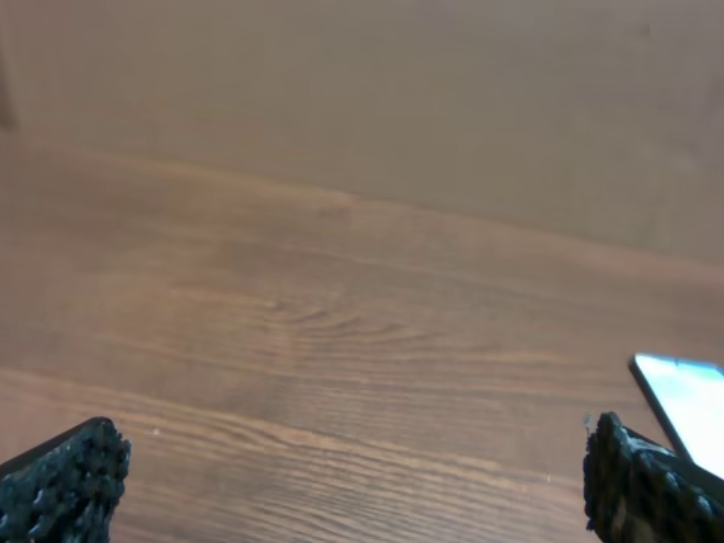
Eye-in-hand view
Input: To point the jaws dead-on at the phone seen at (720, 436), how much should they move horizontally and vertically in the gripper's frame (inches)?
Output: 9.7 to the right / 6.9 down
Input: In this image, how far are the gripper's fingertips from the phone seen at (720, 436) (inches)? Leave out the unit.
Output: 13.9
